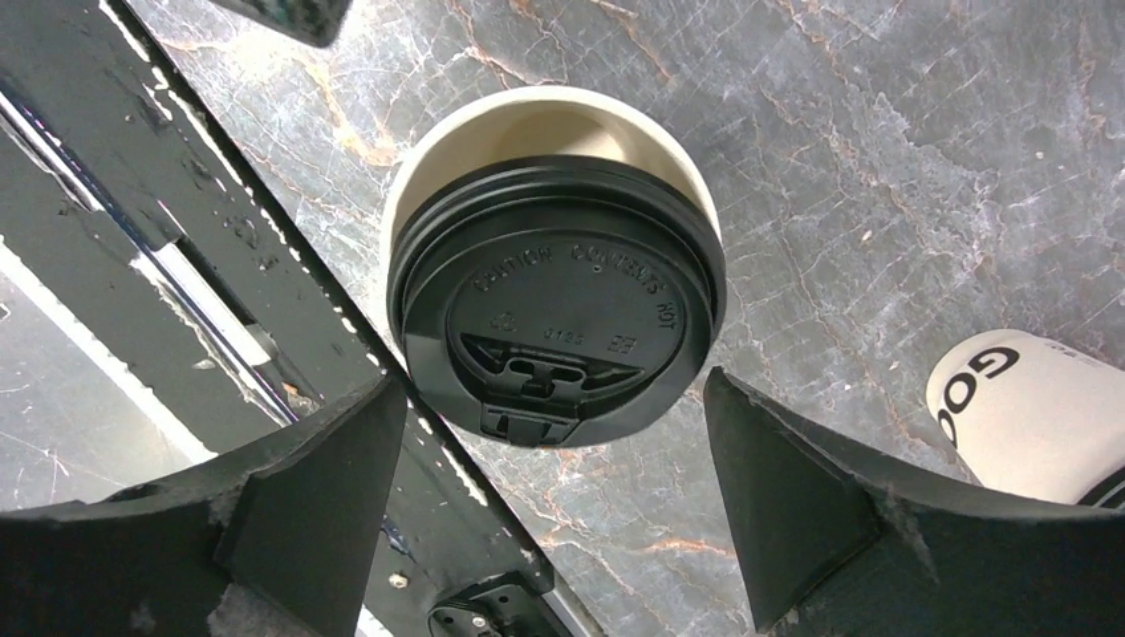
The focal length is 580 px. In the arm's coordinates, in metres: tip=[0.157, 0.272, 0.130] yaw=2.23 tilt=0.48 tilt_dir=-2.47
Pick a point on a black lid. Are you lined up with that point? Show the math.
Black lid: at (556, 299)
Going straight down, the gripper lands at: (553, 383)
Gap right in the image ≈ 0.000 m
Gap up in the image ≈ 0.026 m
Image right, in the arm's axes = (cos(yaw), sin(yaw)) = (cos(2.23), sin(2.23)) = (-0.612, 0.790)
Image up, in the arm's axes = (-sin(yaw), cos(yaw)) = (-0.790, -0.612)
Move = gap right × image right + gap up × image up = 0.000 × (-0.612, 0.790) + 0.026 × (-0.790, -0.612) = (-0.021, -0.016) m
New position = tip + move = (0.157, 0.272) + (-0.021, -0.016) = (0.136, 0.256) m
Distance to move = √((-0.021)² + (-0.016)²) = 0.026 m
Lined up (within 0.02 m)? 0.026 ≥ 0.02, so no
